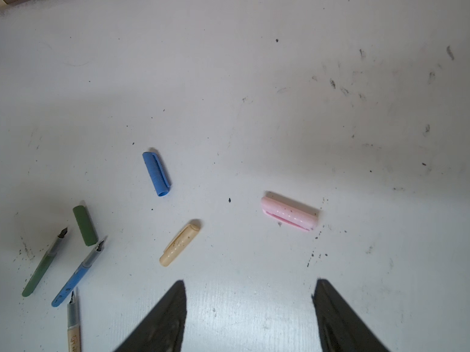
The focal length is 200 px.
The lateral move that lines the hand up with the green pen is 29 cm left.
The remaining forward travel before the fingers are even with the blue cap at (155, 169) is 17 cm.
The range from the camera to the green pen is 30 cm.
The fingertips would come level with the pink cap at (276, 209) after a forward move of 11 cm.
The left/right displacement of the pink cap at (276, 209) relative to the tool tip is 3 cm right.
The horizontal offset in the image from the tool tip to the blue cap at (155, 169) is 12 cm left.
